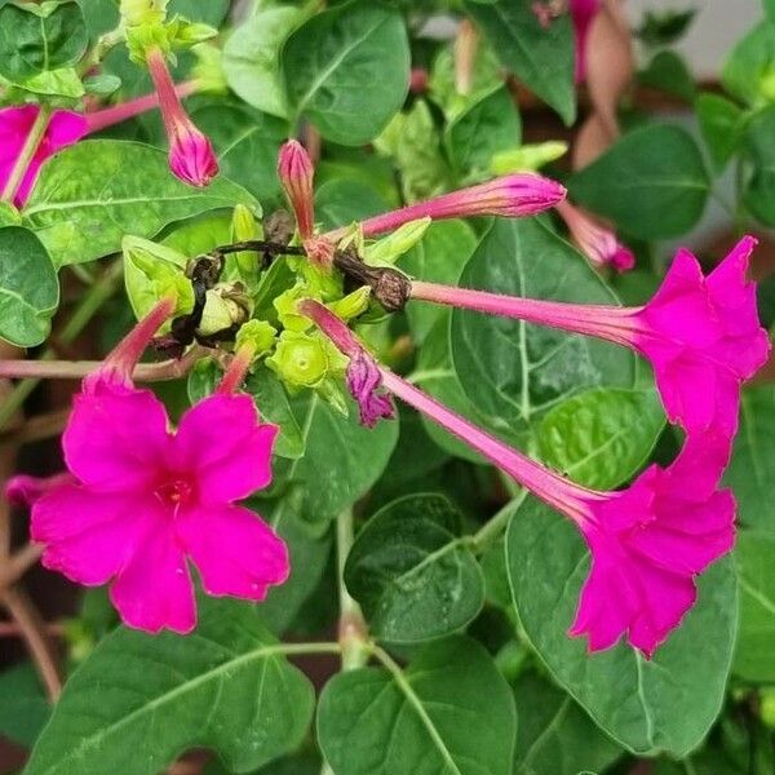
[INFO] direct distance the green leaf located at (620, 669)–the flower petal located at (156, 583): 6.7 centimetres
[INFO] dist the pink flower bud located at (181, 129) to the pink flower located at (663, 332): 6.1 centimetres
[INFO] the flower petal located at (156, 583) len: 1.3 centimetres
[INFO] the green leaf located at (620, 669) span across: 3.5 centimetres
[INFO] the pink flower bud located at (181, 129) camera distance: 21.0 centimetres
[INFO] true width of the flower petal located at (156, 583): 0.9 centimetres
